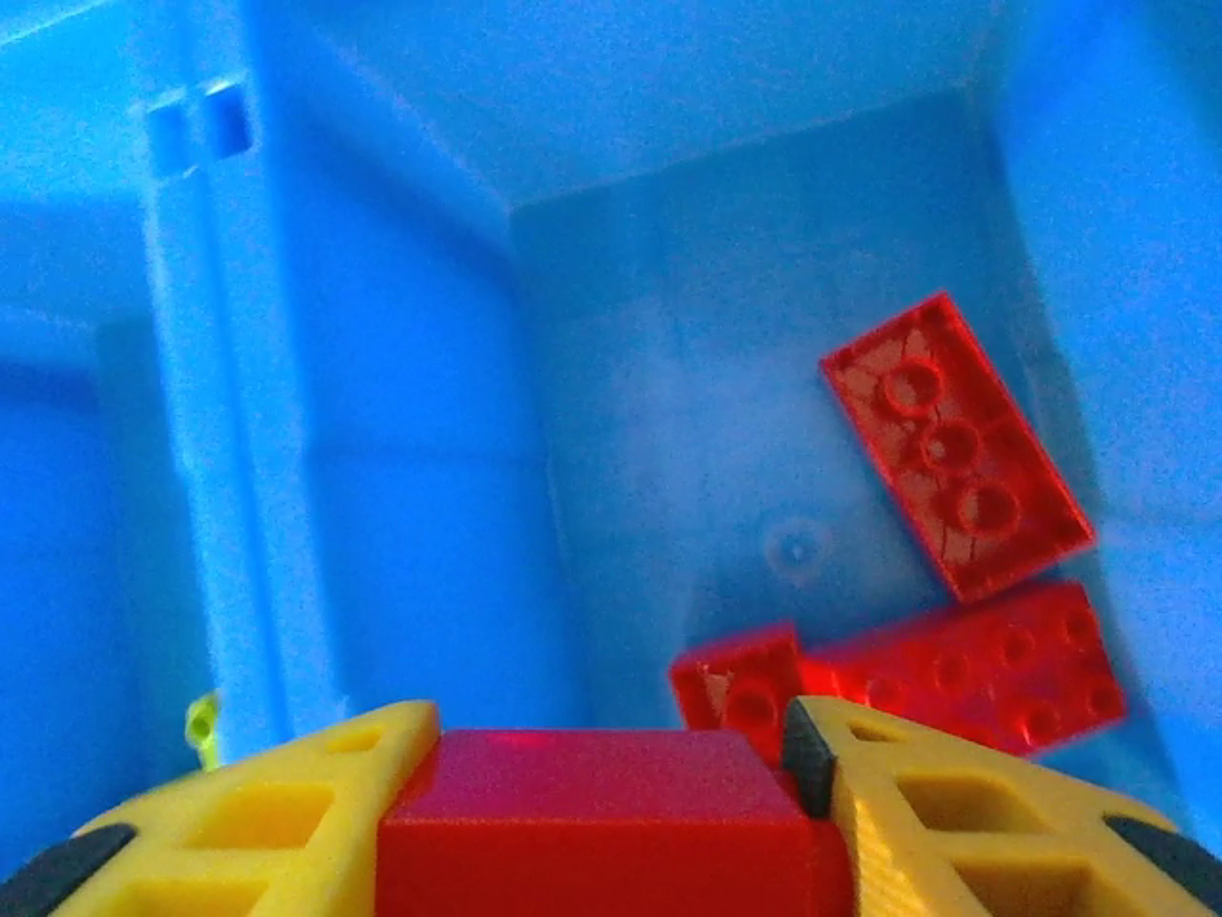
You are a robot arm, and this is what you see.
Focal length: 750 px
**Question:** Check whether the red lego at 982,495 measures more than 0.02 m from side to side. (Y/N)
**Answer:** Y

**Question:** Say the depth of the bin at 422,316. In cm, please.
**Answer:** The camera is 15.4 cm from the bin at 422,316.

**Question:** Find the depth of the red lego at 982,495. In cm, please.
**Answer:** Around 16.9 cm.

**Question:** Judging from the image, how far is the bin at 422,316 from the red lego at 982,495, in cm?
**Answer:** My estimate is 13.0 cm.

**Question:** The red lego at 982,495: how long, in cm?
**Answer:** Approximately 6.4 cm.

